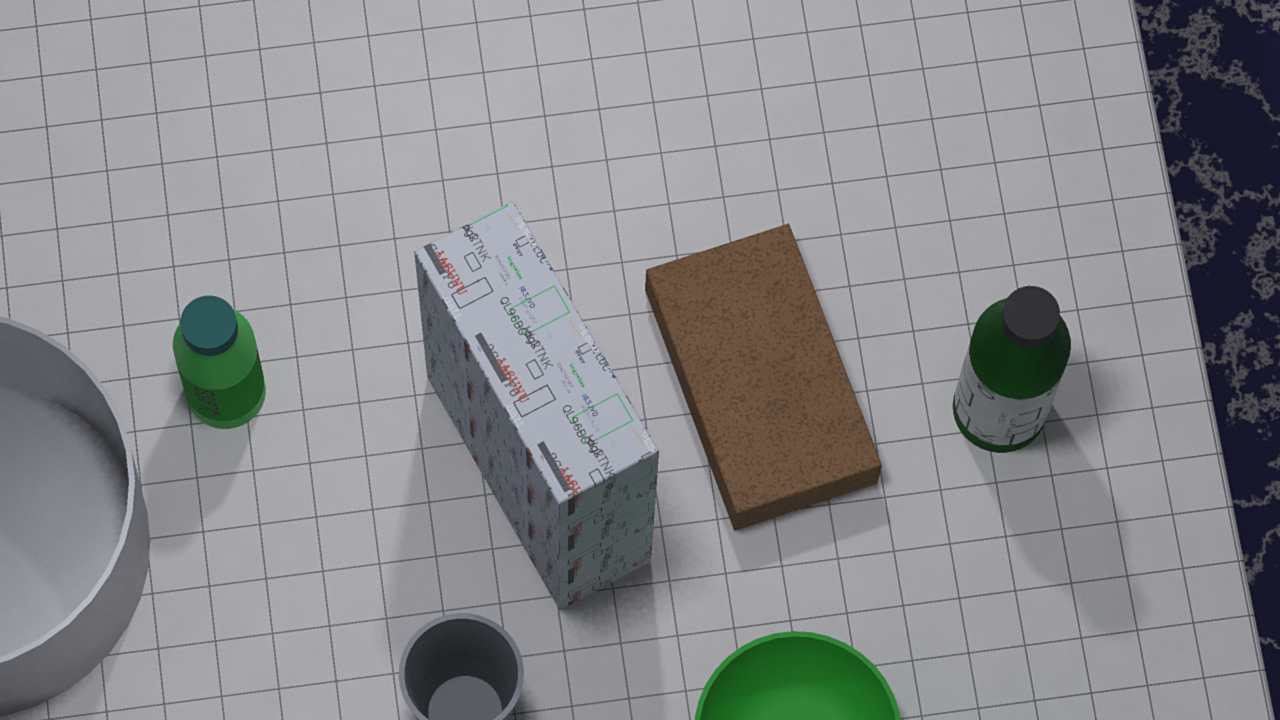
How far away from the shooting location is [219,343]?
214.6 cm

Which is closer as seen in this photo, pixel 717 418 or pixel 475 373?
pixel 475 373

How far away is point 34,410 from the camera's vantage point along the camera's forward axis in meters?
2.254

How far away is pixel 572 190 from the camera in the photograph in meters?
2.305

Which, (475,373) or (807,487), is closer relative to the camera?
(475,373)

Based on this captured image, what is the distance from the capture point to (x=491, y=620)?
2.131m

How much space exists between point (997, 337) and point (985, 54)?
0.855 ft

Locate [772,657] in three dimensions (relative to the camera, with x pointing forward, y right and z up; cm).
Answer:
(220.1, 7.2, -16.3)

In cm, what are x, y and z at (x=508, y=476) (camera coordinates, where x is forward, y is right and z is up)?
(215.3, -7.0, -6.2)

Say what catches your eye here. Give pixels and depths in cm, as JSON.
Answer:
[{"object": "bottle", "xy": [219, 363], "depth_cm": 216.6}]

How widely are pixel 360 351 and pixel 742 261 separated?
8.73 inches

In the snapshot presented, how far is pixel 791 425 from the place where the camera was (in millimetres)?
2225

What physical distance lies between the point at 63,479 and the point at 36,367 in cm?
7.2

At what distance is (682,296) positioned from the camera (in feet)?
7.374

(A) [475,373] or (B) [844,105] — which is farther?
(B) [844,105]

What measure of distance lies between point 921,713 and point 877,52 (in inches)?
15.48

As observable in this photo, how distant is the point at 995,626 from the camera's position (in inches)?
87.72

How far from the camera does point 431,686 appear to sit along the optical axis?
7.203 ft
